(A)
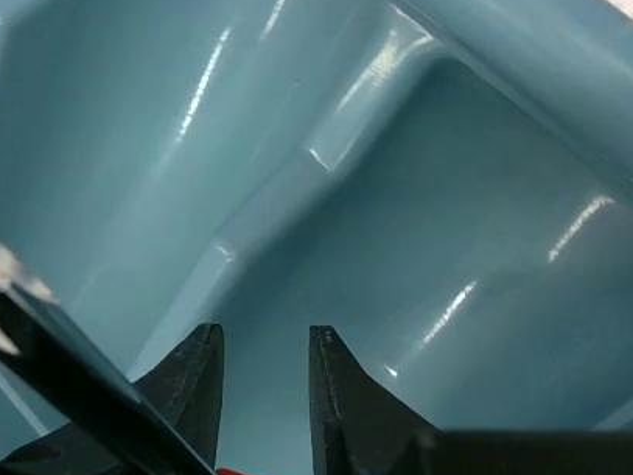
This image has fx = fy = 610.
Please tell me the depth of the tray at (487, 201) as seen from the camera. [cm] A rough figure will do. 21
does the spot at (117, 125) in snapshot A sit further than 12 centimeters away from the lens yep
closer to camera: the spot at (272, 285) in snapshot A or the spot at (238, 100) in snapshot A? spot at (272, 285) in snapshot A
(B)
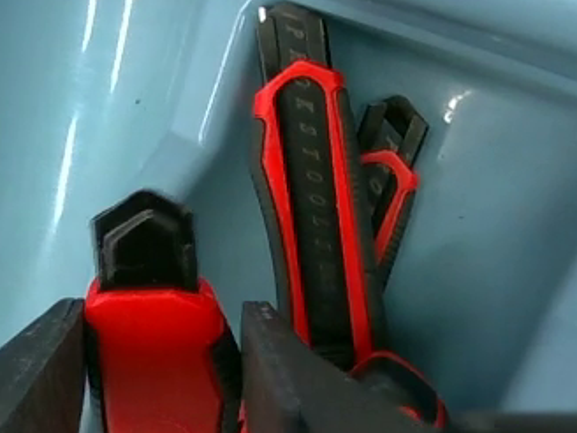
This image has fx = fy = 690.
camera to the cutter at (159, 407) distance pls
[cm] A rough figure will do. 13
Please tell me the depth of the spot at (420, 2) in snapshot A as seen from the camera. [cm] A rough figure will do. 14
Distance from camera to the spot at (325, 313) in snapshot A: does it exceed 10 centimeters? yep
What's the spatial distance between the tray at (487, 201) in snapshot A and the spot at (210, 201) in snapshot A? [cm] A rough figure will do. 12
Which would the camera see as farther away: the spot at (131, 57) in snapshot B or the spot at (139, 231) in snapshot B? spot at (131, 57) in snapshot B
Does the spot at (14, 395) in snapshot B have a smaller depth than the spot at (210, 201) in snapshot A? yep
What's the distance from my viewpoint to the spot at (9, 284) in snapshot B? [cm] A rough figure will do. 30
